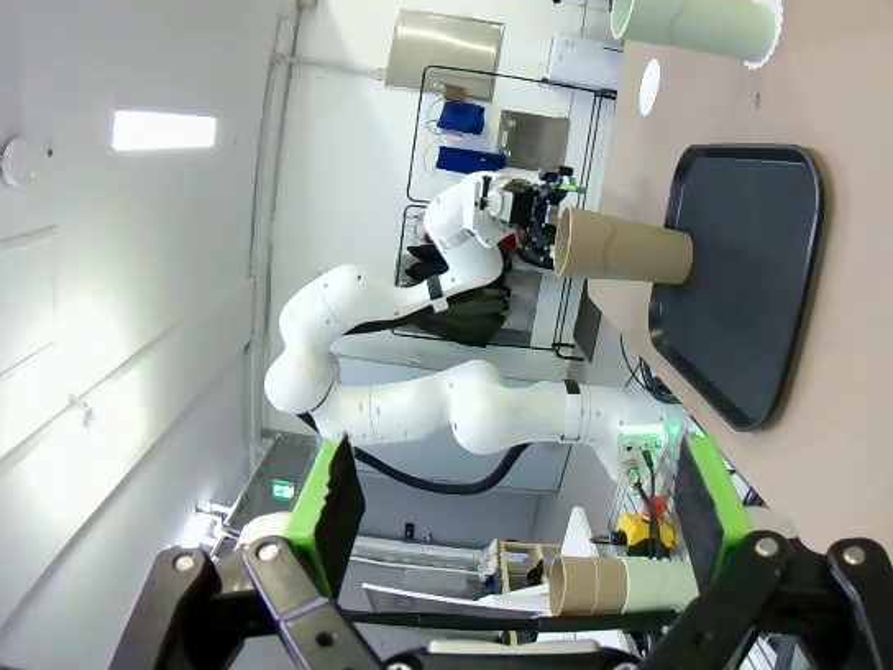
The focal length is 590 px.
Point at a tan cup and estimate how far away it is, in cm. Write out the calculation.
Location: (599, 247)
Edges: (556, 241), (692, 251)
Apparent size = sqrt((692 - 556)^2 + (251 - 241)^2) = 136 px
Physical size ≈ 16.8 cm
Distance from the camera = focal length * physical size / apparent size = 590 * 16.8 / 136 = 72.9 cm
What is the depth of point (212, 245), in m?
3.545
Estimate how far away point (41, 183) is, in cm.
184.0
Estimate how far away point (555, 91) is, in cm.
420.4
